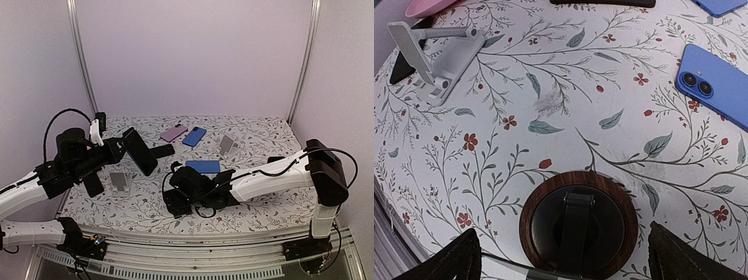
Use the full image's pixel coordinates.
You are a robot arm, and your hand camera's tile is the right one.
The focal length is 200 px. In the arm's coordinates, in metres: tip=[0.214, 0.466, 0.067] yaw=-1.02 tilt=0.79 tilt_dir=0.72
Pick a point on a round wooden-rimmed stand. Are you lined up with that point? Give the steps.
Round wooden-rimmed stand: pixel (610, 233)
Spot straight below the gripper: (572, 231)
Offset right in the picture: about 0.027 m
Offset up in the picture: about -0.004 m
Picture right, in the arm's axes = (cos(yaw), sin(yaw)) = (cos(-1.02), sin(-1.02)) = (0.523, -0.852)
Picture up, in the arm's axes = (-sin(yaw), cos(yaw)) = (0.852, 0.523)
Move = offset right * picture right + offset up * picture up = 0.027 * (0.523, -0.852) + (-0.004) * (0.852, 0.523) = (0.011, -0.025) m
Goal = tip + move = (0.214, 0.466) + (0.011, -0.025) = (0.225, 0.441) m
Length of the move = sqrt(0.011^2 + (-0.025)^2) = 0.027 m
Lined up (within 0.02 m)? 0.027 >= 0.02, so no
